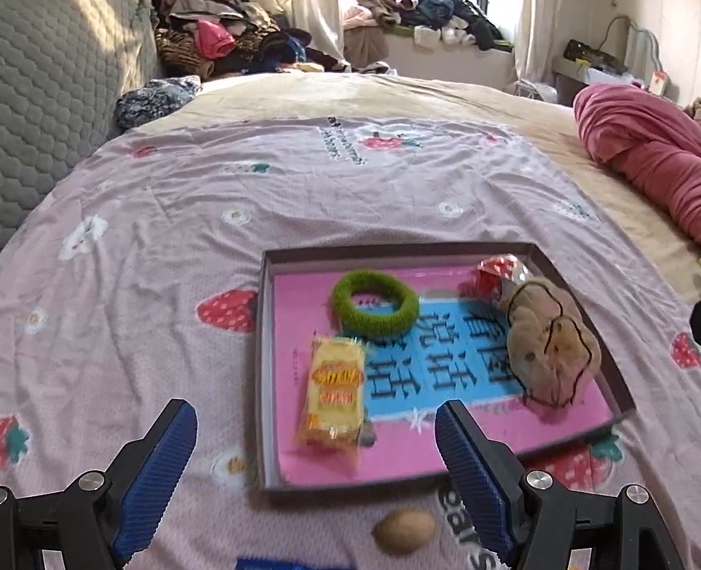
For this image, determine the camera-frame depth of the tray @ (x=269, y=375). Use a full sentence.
From the lens, the tray @ (x=269, y=375) is about 27.1 cm away.
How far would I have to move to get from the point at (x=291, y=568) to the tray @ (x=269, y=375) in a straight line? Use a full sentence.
From the point at (x=291, y=568) to the tray @ (x=269, y=375) it is 14.5 cm.
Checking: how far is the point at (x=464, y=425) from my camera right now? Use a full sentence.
The camera sees the point at (x=464, y=425) at a depth of 9.7 cm.
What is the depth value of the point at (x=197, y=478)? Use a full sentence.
Seen from the camera, the point at (x=197, y=478) lies at a depth of 20.7 cm.
